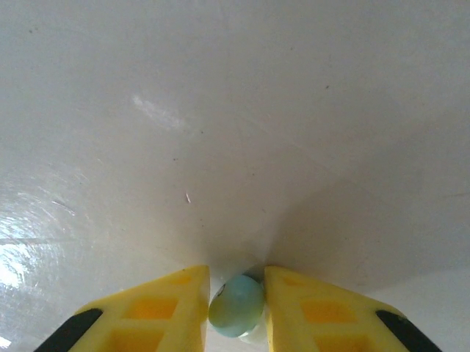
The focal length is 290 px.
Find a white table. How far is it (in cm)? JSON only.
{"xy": [220, 110], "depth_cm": 6.5}
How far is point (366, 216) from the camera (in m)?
0.072
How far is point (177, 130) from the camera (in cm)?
7.0
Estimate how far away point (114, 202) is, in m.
0.088
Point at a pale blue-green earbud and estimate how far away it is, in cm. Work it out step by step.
Pixel: (236, 306)
Edge pixels: (211, 303), (264, 301)
Size in the image = √((264 - 211)² + (303 - 301)²) = 53 px
Physical size ≈ 1.6 cm
Depth = focal length × physical size / size in the image = 290 × 1.6 / 53 = 8.8 cm
